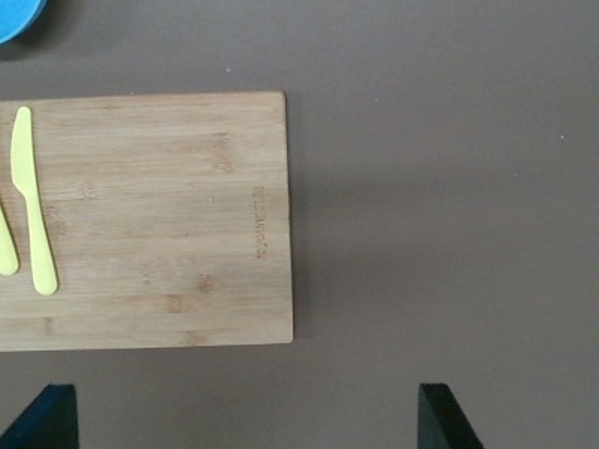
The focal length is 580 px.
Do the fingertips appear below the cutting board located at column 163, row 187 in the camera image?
Yes.

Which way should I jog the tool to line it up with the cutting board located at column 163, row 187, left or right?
The cutting board located at column 163, row 187 lies to the gripper's left.

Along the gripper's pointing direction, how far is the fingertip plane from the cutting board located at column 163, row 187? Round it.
In the gripper's forward direction, the gap from the tips to the cutting board located at column 163, row 187 measures 36 cm.

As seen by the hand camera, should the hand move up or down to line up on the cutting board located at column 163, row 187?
To line up on the cutting board located at column 163, row 187, the camera view shows the gripper should go up.

